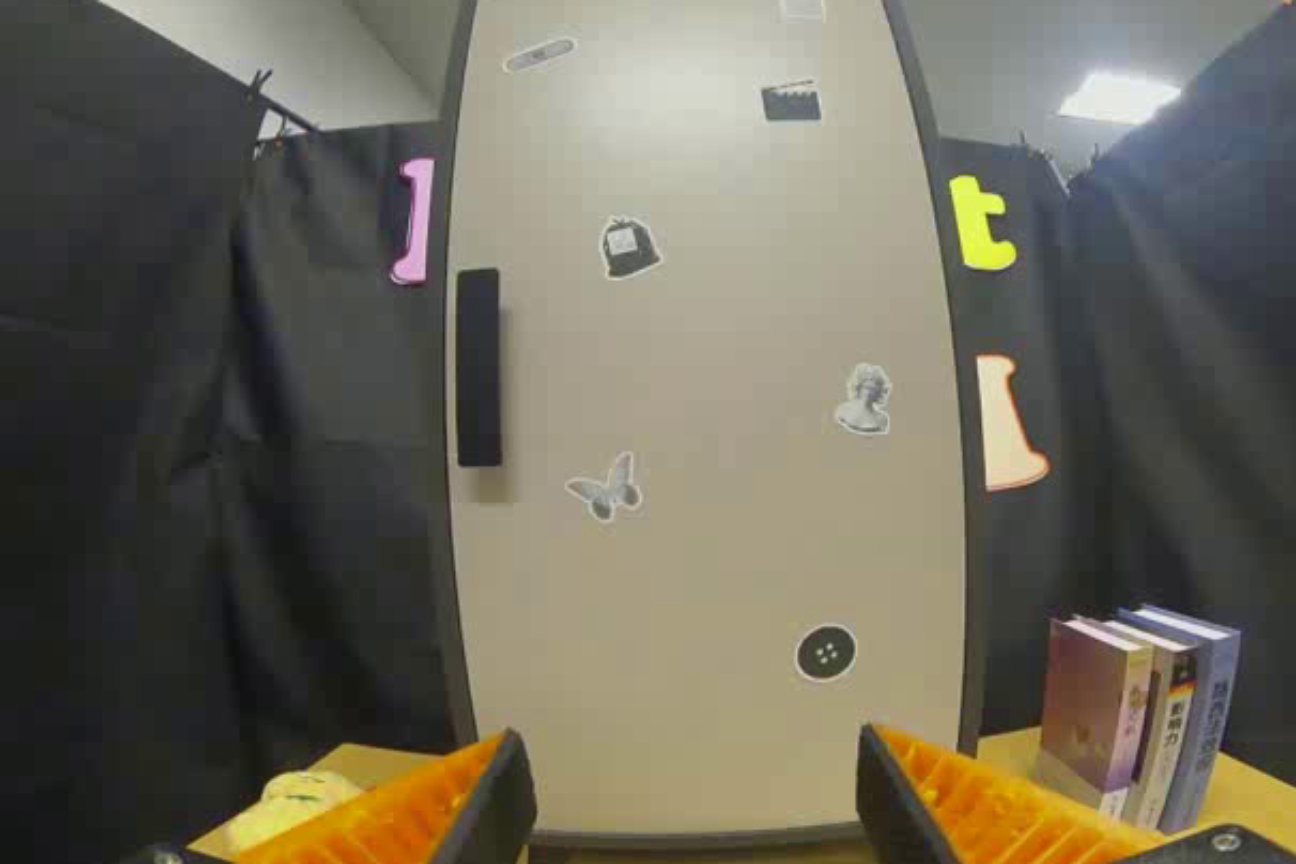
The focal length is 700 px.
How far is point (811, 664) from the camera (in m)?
0.426
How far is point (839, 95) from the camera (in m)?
0.442
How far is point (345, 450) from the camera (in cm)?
107.0
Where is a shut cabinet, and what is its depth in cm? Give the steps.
Location: (706, 396)
Edge pixels: (432, 448), (980, 407)
Span in pixels = √((980 − 432)² + (448 − 407)²) = 550 px
Real span ≈ 36.0 cm
Depth = focal length × real span / span in pixels = 700 × 36.0 / 550 = 45.8 cm
